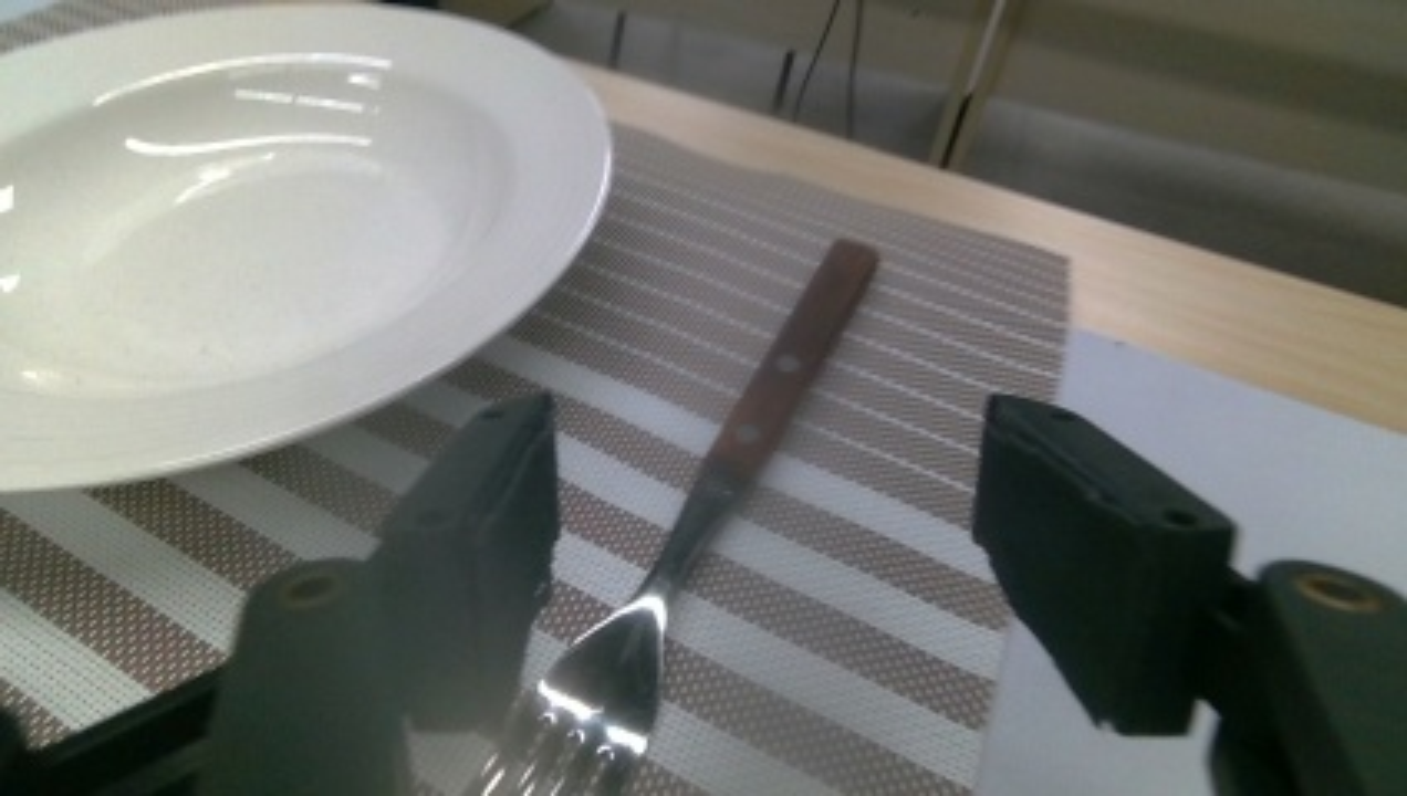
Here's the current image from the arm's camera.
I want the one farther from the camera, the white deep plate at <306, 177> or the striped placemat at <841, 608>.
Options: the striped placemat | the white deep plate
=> the white deep plate
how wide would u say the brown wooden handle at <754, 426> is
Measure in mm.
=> 15 millimetres
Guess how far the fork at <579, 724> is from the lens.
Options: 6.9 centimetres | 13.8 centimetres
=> 13.8 centimetres
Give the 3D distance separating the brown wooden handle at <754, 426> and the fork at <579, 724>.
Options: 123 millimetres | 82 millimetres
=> 82 millimetres
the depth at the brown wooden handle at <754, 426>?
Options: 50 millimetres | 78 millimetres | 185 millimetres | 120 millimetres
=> 185 millimetres
